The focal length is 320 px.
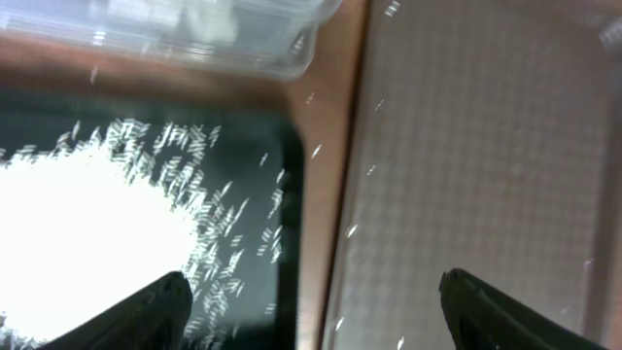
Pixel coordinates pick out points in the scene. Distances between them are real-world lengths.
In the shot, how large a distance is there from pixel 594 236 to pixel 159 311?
0.42 m

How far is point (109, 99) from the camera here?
21.6cm

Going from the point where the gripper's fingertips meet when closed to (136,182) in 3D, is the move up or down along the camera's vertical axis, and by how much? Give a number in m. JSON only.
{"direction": "up", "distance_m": 0.029}

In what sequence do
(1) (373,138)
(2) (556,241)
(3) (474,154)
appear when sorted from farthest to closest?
(2) (556,241) → (3) (474,154) → (1) (373,138)

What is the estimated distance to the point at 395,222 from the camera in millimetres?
273

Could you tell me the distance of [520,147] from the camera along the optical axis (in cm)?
30.5

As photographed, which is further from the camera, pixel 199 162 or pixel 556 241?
pixel 556 241

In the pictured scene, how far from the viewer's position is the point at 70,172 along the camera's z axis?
0.21m

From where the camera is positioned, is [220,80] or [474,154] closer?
[220,80]

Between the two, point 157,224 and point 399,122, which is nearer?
point 157,224

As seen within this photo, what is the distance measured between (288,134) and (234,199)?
64 millimetres

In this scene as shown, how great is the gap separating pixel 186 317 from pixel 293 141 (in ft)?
0.54

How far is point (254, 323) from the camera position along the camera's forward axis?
0.24 metres

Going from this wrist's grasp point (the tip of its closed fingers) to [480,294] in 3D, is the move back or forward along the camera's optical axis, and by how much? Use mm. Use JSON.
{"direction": "back", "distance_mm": 18}

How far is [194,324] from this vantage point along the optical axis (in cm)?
23.3

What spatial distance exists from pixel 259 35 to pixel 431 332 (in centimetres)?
28.9

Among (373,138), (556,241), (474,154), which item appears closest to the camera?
(373,138)

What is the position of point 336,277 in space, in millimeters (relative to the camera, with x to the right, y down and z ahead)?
(19, 84, 260)

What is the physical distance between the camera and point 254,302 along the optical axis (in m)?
0.24

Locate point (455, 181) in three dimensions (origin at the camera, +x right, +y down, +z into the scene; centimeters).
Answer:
(12.9, 0.5, 28.7)

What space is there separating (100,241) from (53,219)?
3.2 centimetres

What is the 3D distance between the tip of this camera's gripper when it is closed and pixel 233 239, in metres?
0.16

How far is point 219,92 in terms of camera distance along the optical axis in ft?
0.78

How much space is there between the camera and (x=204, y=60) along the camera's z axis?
0.759 ft

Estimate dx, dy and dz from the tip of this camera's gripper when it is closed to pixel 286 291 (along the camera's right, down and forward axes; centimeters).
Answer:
(-2.0, 5.5, 14.7)

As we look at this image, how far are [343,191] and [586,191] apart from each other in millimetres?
269

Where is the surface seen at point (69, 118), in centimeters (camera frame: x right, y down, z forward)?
(-16.5, -3.9, 21.1)
